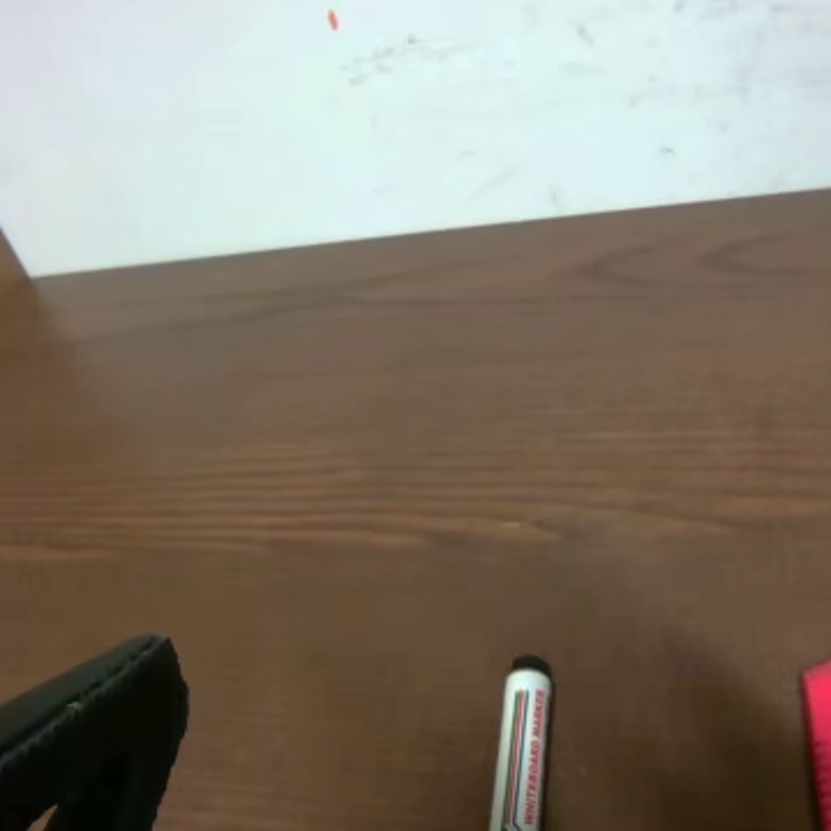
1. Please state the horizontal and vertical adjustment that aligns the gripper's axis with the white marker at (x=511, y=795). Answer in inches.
Go 0.1 inches left and 5.2 inches down.
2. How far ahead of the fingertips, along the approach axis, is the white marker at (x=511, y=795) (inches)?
About 3.3 inches along the axis.
